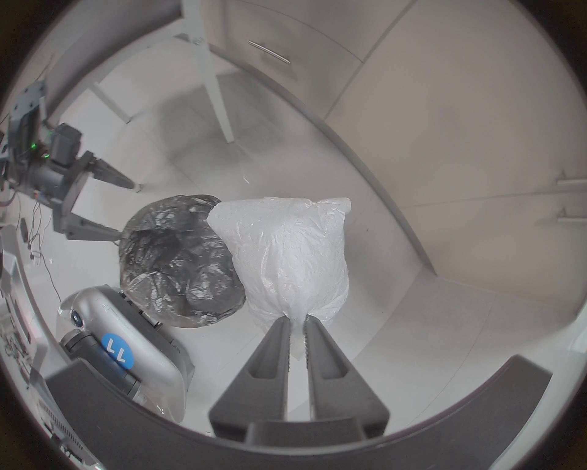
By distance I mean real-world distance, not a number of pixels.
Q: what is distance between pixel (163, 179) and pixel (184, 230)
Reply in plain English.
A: Taking depth into account, pixel (163, 179) and pixel (184, 230) are 0.363 metres apart.
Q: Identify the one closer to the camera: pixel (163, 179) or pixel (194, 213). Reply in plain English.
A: Of pixel (163, 179) and pixel (194, 213), the shallower in depth is pixel (194, 213).
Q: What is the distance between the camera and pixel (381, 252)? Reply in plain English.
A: The camera's distance to pixel (381, 252) comes out to 0.607 metres.
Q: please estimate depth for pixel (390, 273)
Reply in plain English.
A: The scene depth at pixel (390, 273) is 0.624 metres.
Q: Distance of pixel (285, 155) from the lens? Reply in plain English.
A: Looking through the camera, pixel (285, 155) is about 0.508 metres away.
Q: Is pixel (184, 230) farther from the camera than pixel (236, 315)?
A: No
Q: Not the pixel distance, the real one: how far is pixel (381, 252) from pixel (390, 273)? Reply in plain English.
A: The segment joining pixel (381, 252) and pixel (390, 273) has a length of 0.117 metres.
